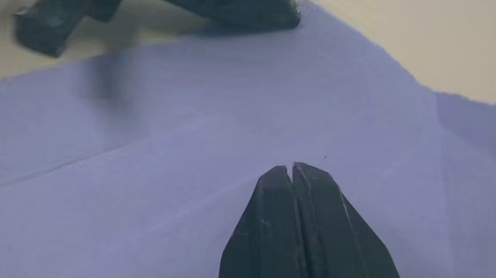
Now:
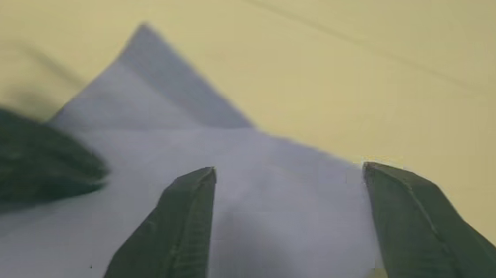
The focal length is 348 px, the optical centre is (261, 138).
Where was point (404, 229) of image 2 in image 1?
on the gripper
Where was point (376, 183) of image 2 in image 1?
on the gripper
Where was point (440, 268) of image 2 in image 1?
on the gripper
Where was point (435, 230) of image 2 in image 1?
on the gripper
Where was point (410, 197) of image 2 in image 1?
on the gripper
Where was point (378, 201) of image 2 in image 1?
on the gripper
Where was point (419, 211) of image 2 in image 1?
on the gripper
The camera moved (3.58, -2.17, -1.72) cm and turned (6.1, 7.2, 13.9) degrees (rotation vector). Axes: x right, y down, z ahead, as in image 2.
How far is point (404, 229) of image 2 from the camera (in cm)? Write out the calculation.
Match in image 1: it moves with the camera, so can't triangulate
Depth by eye ≈ 7.4 cm
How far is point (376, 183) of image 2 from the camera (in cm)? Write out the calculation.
Match in image 1: it moves with the camera, so can't triangulate
Depth by eye ≈ 9.0 cm
